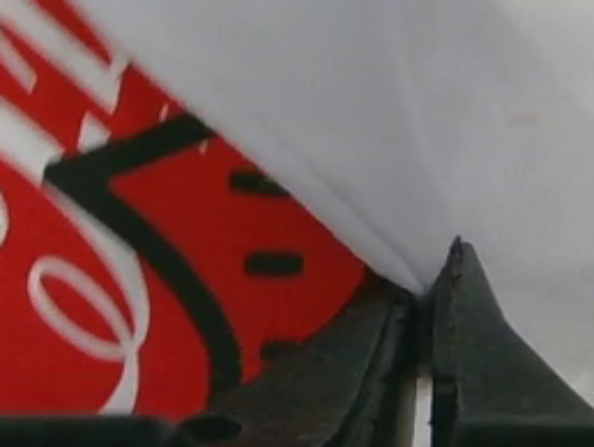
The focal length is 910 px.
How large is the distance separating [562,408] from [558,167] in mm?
162

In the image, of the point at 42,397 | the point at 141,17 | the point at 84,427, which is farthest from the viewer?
the point at 42,397

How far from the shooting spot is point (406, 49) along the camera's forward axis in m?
0.212

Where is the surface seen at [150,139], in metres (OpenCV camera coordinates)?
(-0.032, -0.019, 0.209)

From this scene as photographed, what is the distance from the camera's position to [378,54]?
210 millimetres

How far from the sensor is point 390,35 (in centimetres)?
21.0

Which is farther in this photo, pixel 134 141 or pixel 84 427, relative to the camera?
pixel 134 141

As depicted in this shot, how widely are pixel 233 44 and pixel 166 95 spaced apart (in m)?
0.019

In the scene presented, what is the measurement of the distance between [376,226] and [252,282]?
0.033 m

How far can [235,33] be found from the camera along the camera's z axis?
20.0 centimetres

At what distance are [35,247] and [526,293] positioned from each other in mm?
118

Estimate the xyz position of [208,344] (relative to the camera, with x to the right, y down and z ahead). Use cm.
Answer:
(-2.0, 2.8, 22.4)

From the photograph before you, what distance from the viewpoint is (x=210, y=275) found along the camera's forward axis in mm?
221

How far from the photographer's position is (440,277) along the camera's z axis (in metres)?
0.124

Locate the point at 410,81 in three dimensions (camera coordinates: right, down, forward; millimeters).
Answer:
(27, -34, 214)

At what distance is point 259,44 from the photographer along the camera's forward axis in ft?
0.663

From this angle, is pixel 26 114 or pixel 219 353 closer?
pixel 26 114

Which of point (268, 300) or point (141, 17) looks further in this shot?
point (268, 300)

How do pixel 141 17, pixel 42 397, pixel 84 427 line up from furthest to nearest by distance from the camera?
1. pixel 42 397
2. pixel 141 17
3. pixel 84 427

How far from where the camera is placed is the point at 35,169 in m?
0.204

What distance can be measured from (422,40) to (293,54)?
0.106 feet

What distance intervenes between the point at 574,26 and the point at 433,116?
0.154 ft

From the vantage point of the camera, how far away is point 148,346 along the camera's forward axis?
220 mm
